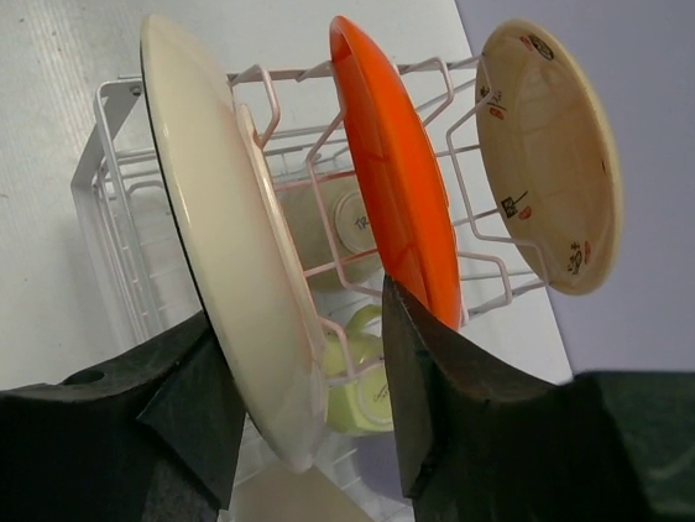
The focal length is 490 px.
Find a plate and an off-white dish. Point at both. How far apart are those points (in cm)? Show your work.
Plate: pixel (545, 137), depth: about 26.4 cm
Off-white dish: pixel (251, 302), depth: about 11.5 cm
Offset across the image: about 15.0 cm
Depth offset = 26.4 - 11.5 = 14.9 cm
Total distance = sqrt(offset across the image^2 + depth offset^2) = sqrt(15.0^2 + 14.9^2) = 21.1 cm
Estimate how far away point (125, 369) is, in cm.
8.0
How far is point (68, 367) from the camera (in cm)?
38.7
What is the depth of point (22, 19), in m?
0.402
